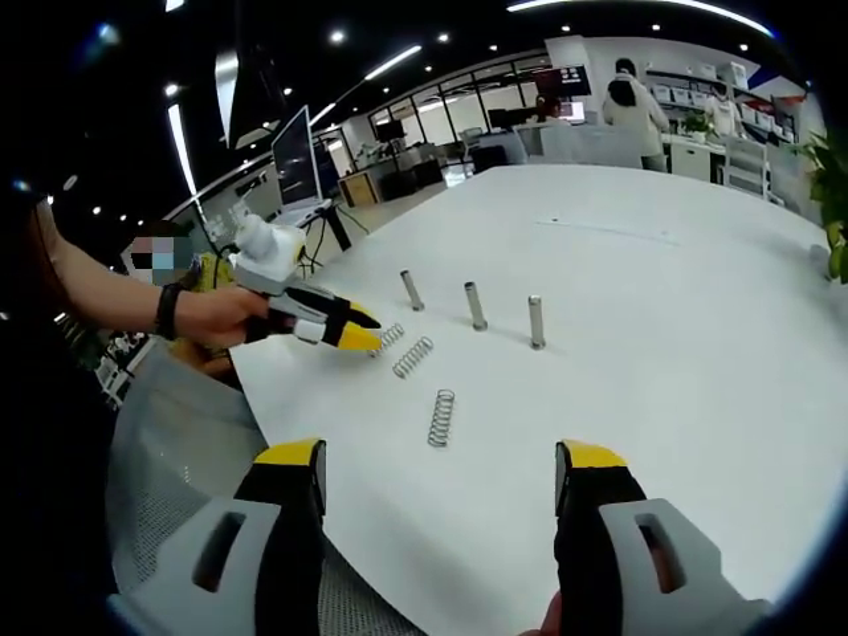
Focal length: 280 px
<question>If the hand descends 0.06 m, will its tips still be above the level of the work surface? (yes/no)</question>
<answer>Yes</answer>
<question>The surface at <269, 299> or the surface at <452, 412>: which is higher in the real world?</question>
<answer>The surface at <269, 299></answer>
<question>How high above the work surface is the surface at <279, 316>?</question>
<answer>~0.106 m</answer>
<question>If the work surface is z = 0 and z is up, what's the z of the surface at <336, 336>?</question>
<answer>~0.057 m</answer>
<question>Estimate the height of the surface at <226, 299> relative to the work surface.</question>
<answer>~0.152 m</answer>
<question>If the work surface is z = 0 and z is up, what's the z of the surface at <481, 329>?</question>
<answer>~0.000 m</answer>
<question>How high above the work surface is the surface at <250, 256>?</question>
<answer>~0.176 m</answer>
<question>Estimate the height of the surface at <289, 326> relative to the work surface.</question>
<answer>~0.092 m</answer>
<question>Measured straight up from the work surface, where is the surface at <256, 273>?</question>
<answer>~0.158 m</answer>
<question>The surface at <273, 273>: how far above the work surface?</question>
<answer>~0.149 m</answer>
